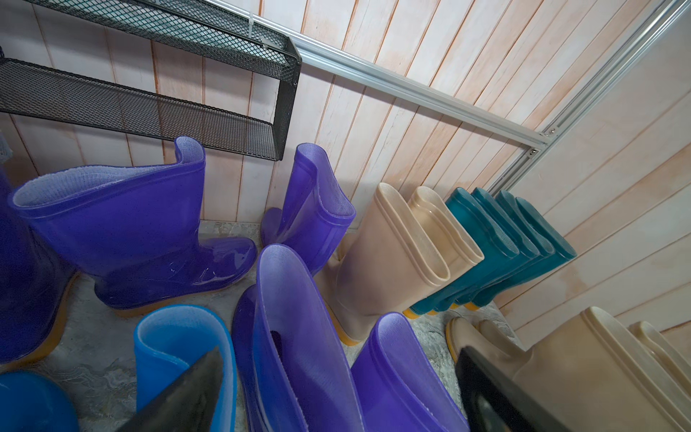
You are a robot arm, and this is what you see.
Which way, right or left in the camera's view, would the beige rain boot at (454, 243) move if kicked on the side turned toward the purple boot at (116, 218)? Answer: right
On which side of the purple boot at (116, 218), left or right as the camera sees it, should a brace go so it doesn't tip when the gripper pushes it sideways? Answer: left
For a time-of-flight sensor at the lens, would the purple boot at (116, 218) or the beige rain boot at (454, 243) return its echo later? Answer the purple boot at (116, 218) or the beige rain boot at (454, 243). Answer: the beige rain boot
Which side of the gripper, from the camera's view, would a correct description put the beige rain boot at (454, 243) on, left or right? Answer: right
